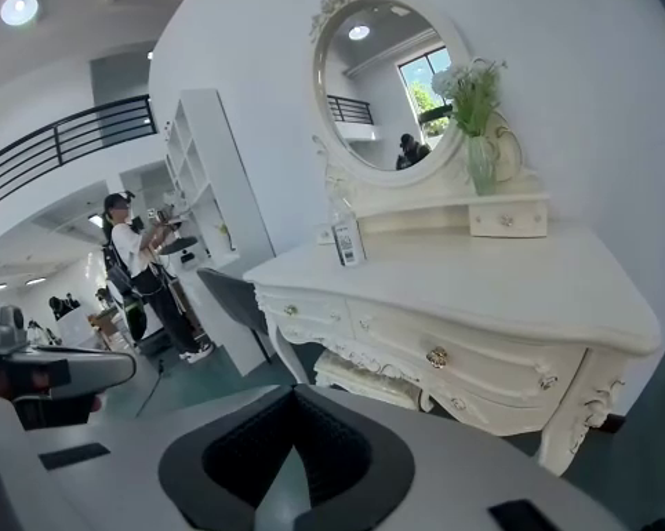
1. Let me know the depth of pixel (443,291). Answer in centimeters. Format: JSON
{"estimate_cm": 31}
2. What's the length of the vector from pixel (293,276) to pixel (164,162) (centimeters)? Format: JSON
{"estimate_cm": 326}
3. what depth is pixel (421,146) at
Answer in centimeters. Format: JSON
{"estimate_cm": 57}
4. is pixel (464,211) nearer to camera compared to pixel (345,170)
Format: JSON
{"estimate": true}
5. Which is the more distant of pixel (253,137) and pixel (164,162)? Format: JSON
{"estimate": "pixel (164,162)"}
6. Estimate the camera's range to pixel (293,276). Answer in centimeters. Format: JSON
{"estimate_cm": 56}
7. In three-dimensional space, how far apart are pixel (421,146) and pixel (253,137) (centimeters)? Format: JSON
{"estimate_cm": 92}
